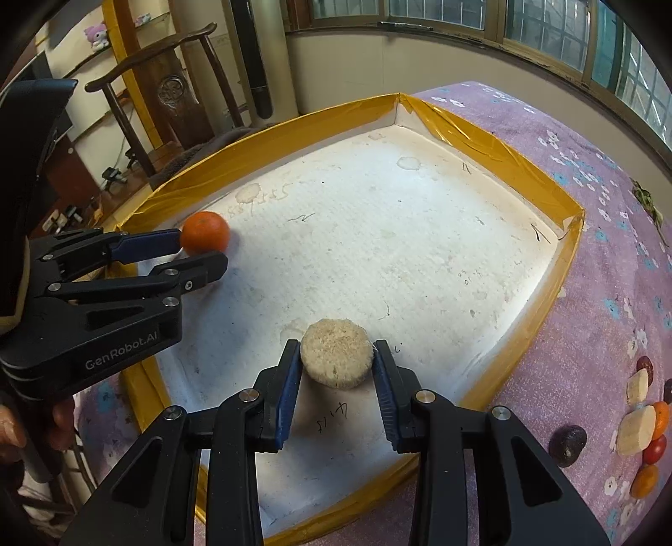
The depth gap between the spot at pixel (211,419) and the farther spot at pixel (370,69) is 104cm.
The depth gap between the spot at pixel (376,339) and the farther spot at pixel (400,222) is 4cm.
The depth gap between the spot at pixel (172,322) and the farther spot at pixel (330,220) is 10cm.
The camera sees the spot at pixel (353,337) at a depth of 10cm.
